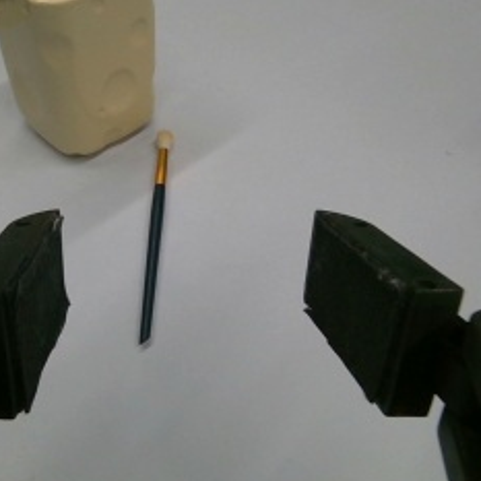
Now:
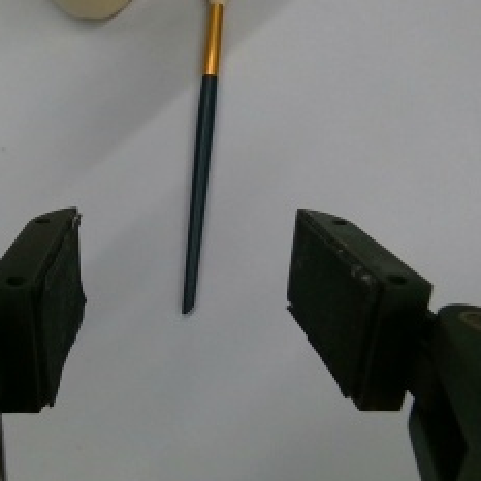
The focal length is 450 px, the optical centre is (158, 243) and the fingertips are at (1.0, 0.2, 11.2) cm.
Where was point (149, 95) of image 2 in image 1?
[115, 200]
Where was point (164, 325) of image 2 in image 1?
[124, 356]
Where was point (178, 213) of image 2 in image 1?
[136, 273]
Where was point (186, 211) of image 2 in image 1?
[143, 271]
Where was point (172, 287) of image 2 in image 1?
[130, 327]
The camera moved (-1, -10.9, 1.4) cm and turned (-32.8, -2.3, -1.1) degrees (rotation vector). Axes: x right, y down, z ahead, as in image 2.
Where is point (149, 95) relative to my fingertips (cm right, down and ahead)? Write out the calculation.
Match in image 1: (115, 200)
Lens distortion: small
Without the rotation = (115, 200) rotated by (32.8, 2.3, 1.1) degrees = (129, -112)
Shift in y = -112 − 95 = -207 px
Pixels from centre = -112 − 243 = -355 px
Depth = (focal length × move down − pixels from centre × move ahead) / shift = (450 × (-10.9) − (-355) × 1.4) / (-207) = (-4905 − (-497)) / (-207) = -4408 / (-207) = 21.3 cm
Right of the camera = (x − centre x) × depth / focal length = (149 − 158) × 21.3 / 450 = -0.4 cm
Down from the camera = (y − centre y) × depth / focal length = (95 − 243) × 21.3 / 450 = -7.0 cm
From the fingertips = (right, down, depth) − fingertips = (-0.4, -7.0, 21.3) − (1.0, 0.2, 11.2) = (-1.4, -7.2, 10.1) cm
Between the fingers? no
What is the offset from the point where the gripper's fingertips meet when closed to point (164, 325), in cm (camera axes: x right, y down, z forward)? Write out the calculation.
Match in image 1: (124, 356)
Lens distortion: small
Without the rotation = (124, 356) rotated by (32.8, 2.3, 1.1) degrees = (142, 90)
Shift in y = 90 − 325 = -235 px
Pixels from centre = 90 − 243 = -153 px
Depth = (focal length × move down − pixels from centre × move ahead) / shift = (450 × (-10.9) − (-153) × 1.4) / (-235) = (-4905 − (-214.2)) / (-235) = -4690.8 / (-235) = 20.0 cm
Right of the camera = (x − centre x) × depth / focal length = (164 − 158) × 20.0 / 450 = 0.3 cm
Down from the camera = (y − centre y) × depth / focal length = (325 − 243) × 20.0 / 450 = 3.6 cm
From the fingertips = (right, down, depth) − fingertips = (0.3, 3.6, 20.0) − (1.0, 0.2, 11.2) = (-0.7, 3.4, 8.8) cm
Between the fingers? no
